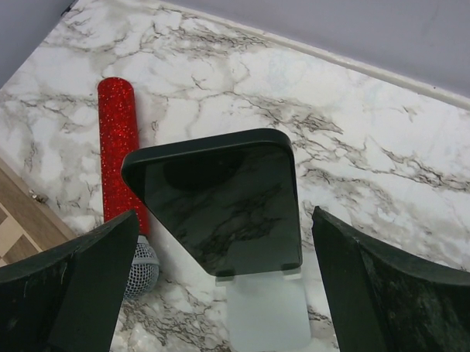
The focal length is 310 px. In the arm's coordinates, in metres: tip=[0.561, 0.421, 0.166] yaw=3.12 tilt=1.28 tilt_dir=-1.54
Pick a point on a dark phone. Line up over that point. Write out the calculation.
Dark phone: at (221, 192)
Spot straight below the gripper: (228, 222)
Gap right in the image ≈ 0.003 m
Gap up in the image ≈ 0.007 m
Image right, in the arm's axes = (cos(yaw), sin(yaw)) = (cos(3.12), sin(3.12)) = (-1.000, 0.022)
Image up, in the arm's axes = (-sin(yaw), cos(yaw)) = (-0.022, -1.000)
Move = gap right * image right + gap up * image up = 0.003 * (-1.000, 0.022) + 0.007 * (-0.022, -1.000) = (-0.003, -0.007) m
Goal = tip + move = (0.561, 0.421) + (-0.003, -0.007) = (0.558, 0.414) m
Length of the move = sqrt((-0.003)^2 + (-0.007)^2) = 0.008 m
Lined up already (within 0.02 m)? 0.008 < 0.02, so yes
